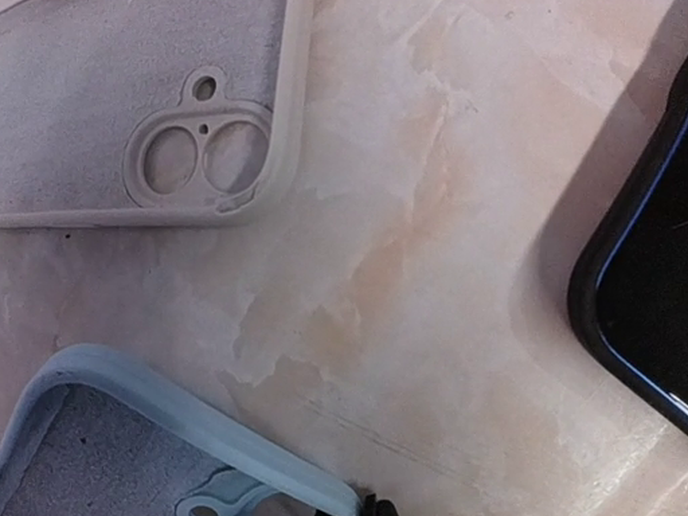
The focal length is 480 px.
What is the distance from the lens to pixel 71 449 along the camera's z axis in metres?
0.105

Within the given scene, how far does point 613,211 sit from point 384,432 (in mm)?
63

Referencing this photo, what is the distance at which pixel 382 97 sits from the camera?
96 millimetres

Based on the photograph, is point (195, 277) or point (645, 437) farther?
point (195, 277)

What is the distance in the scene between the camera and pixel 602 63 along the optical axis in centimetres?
8.5

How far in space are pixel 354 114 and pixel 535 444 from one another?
78 mm

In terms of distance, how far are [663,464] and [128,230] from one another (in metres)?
0.136

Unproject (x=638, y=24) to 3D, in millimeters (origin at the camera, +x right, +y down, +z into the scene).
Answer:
(65, -53, 82)

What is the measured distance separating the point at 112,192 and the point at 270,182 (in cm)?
4.4

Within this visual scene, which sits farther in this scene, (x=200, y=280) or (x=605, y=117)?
(x=200, y=280)

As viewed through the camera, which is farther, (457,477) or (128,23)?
(128,23)

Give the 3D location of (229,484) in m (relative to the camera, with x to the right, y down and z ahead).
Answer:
(-0.026, 0.051, 0.098)

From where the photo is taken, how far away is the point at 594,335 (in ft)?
0.243

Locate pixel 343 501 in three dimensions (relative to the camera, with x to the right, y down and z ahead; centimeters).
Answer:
(0.0, 4.9, 8.8)

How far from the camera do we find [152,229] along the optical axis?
109 mm

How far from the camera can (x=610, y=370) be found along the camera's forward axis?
0.073 metres

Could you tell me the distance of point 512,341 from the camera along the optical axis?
0.290ft

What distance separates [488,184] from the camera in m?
0.090

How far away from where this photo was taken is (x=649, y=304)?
72 millimetres

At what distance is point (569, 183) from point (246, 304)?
7.2 centimetres
